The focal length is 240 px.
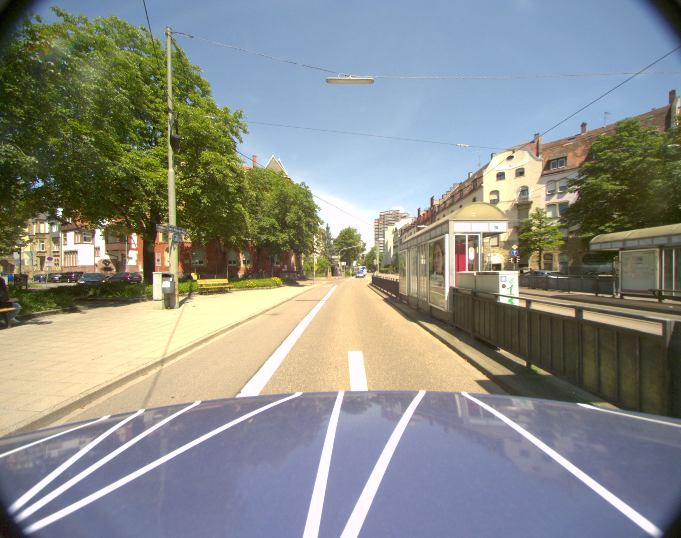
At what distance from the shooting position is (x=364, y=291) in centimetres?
1815

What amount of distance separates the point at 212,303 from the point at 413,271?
9.01 m

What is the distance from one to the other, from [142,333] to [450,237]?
7905mm

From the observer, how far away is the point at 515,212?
120 feet

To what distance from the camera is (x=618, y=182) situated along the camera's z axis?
1845 centimetres

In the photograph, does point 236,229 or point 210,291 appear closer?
point 210,291

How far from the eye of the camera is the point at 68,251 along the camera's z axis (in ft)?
140

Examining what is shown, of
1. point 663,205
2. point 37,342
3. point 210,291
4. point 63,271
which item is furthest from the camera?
point 63,271

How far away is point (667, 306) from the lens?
29.5 ft

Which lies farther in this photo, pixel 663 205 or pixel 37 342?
pixel 663 205

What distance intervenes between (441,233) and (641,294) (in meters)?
10.6

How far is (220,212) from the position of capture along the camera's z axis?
43.7 feet

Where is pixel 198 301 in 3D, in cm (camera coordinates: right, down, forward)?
(-693, 143, 1153)

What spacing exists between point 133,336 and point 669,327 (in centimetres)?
1416

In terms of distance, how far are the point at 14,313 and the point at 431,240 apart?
10421 mm

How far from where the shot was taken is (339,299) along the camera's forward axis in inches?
531

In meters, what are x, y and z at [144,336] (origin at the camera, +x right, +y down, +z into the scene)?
(-4.72, 1.55, 5.74)

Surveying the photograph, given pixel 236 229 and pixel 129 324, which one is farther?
pixel 236 229

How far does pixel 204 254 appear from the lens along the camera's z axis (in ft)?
107

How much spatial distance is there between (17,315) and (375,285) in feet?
60.9

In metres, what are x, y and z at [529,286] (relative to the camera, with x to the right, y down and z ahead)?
(12.49, 0.97, 15.90)

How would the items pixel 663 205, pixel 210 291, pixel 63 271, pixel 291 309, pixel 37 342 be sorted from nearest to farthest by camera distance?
1. pixel 37 342
2. pixel 291 309
3. pixel 210 291
4. pixel 663 205
5. pixel 63 271

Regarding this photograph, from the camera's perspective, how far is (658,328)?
21.3ft
